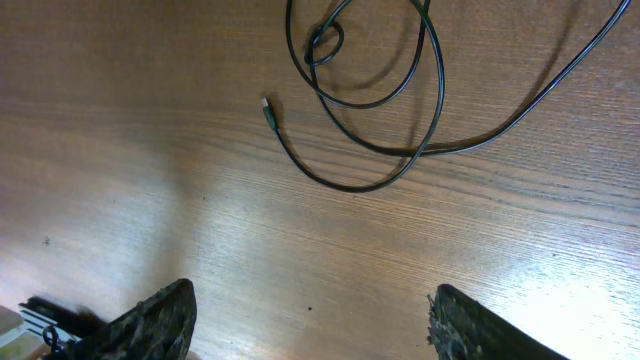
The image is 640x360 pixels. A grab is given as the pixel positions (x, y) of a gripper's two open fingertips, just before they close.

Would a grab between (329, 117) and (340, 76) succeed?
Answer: Yes

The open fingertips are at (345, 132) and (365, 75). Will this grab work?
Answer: Yes

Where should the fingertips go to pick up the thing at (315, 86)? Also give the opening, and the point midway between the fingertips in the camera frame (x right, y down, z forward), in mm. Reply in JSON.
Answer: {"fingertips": [[325, 113], [338, 81]], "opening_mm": 27, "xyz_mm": [12, -65, 258]}

